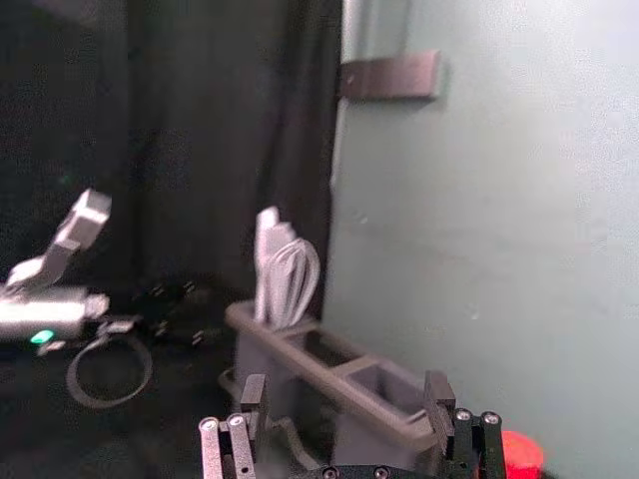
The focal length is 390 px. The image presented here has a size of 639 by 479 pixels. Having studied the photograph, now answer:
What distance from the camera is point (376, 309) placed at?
3.162 ft

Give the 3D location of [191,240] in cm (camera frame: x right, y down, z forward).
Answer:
(-29.9, 0.1, 92.1)

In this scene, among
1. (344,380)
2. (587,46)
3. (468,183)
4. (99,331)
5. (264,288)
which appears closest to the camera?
(344,380)

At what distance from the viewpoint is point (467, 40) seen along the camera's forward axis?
74.8cm

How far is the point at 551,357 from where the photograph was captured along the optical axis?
697 mm

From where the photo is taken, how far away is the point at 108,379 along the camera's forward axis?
20.13 inches

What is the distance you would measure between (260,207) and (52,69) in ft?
1.587

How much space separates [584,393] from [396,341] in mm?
378

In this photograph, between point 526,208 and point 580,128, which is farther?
point 526,208

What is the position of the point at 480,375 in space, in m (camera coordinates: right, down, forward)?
(0.328, 0.274, 0.792)

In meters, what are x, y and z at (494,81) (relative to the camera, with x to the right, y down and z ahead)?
(0.325, -0.295, 0.722)

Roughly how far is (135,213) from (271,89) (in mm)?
405

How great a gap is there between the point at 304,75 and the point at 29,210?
62.5 cm

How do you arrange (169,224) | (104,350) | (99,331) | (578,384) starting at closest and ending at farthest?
1. (99,331)
2. (104,350)
3. (578,384)
4. (169,224)

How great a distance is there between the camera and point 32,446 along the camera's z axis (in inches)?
15.77

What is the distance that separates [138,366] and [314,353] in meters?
0.308

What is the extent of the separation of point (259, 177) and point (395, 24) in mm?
455

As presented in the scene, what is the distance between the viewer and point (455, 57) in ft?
2.518

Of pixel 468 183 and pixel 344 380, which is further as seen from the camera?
pixel 468 183

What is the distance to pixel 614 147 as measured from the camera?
609 millimetres

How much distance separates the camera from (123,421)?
0.443 metres

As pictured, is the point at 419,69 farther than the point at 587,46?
Yes

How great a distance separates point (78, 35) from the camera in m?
0.666
